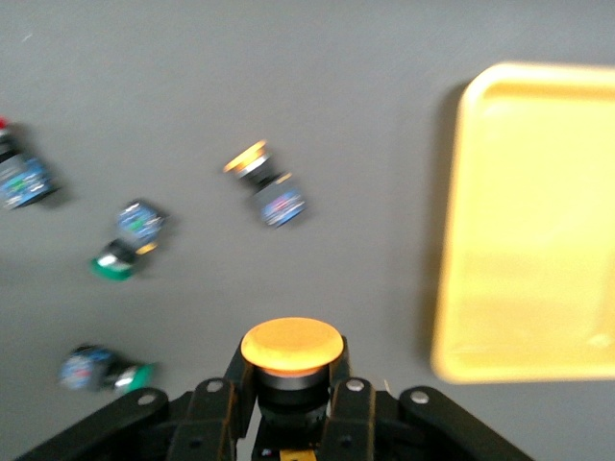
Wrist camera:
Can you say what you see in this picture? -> A black gripper is at a yellow-capped part above a grey surface, with several small parts with coloured caps scattered to the left and a yellow tray on the right.
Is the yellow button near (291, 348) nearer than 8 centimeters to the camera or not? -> no
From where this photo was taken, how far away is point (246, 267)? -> about 39.9 centimeters
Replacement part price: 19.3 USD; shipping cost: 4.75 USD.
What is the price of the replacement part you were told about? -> The replacement part costs 19.3 USD.
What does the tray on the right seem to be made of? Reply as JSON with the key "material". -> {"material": "plastic"}
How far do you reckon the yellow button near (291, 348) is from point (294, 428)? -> about 2.8 centimeters
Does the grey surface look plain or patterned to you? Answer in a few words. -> Plain, with no pattern
